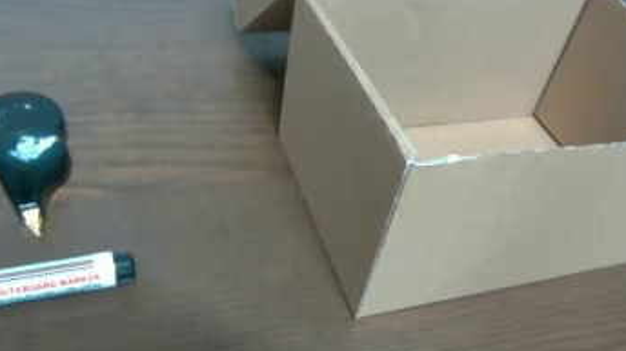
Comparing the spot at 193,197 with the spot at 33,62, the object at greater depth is the spot at 33,62.
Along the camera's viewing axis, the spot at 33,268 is 251 millimetres out.
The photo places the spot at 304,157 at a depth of 316 millimetres.
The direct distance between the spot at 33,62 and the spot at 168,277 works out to 197 millimetres.
